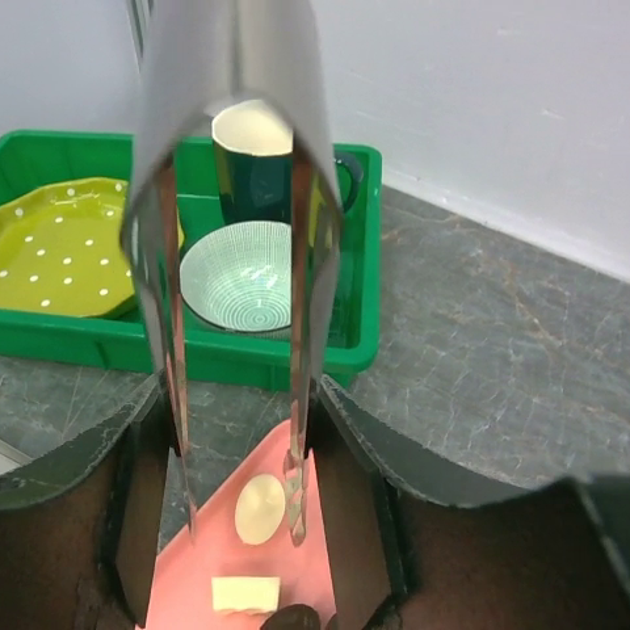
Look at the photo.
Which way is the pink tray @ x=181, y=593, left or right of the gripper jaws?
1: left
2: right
1: left
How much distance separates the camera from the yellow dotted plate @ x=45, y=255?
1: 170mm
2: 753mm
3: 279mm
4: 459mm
4: 459mm
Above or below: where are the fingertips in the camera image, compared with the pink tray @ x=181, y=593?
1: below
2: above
2: above
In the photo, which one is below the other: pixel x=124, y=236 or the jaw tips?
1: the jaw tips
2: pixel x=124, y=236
1: the jaw tips
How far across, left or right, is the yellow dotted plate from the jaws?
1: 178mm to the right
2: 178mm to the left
2: 178mm to the left
